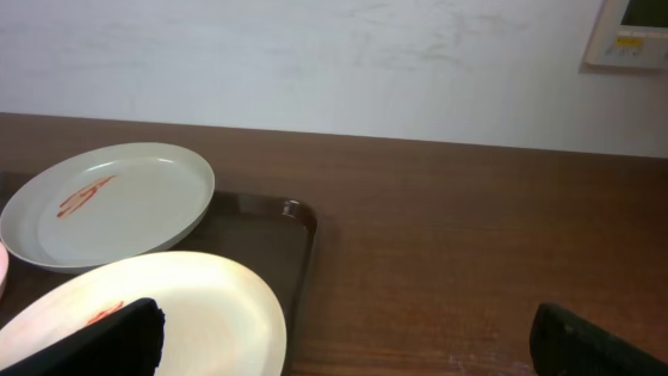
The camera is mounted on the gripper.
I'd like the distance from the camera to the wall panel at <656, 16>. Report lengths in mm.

about 494mm

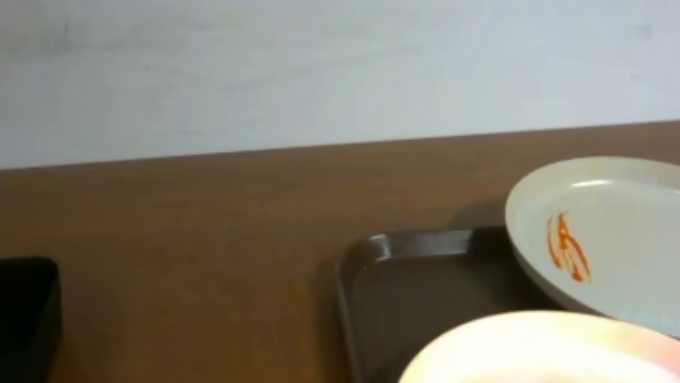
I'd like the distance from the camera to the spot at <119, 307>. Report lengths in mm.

about 389mm

